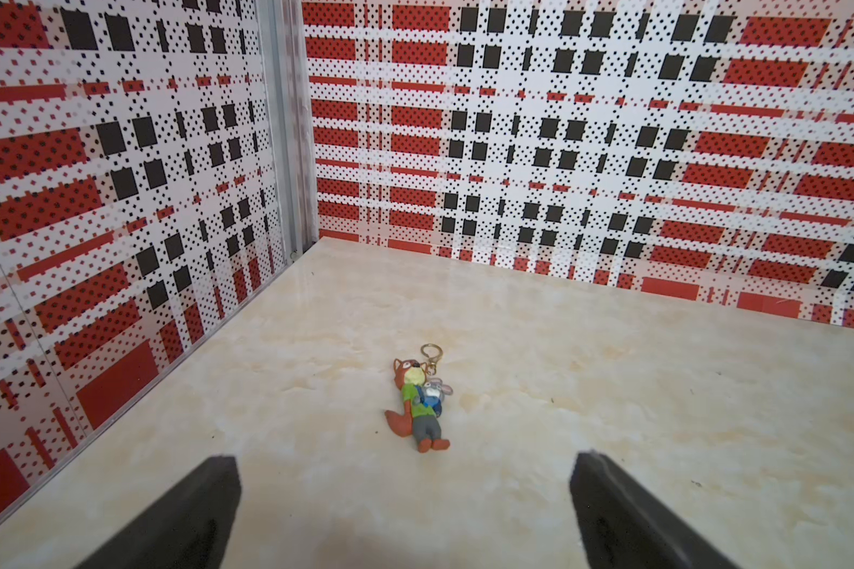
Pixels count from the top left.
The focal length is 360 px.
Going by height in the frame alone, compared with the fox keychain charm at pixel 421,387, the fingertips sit lower.
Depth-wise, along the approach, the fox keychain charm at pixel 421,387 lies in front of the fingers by 152 mm.
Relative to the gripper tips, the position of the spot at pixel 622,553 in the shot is lower.
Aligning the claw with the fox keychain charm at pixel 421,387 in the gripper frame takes 15 mm right and 119 mm down.
